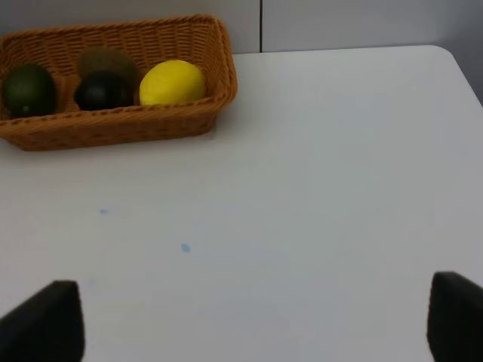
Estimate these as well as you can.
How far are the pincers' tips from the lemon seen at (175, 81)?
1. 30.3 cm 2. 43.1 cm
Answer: 2
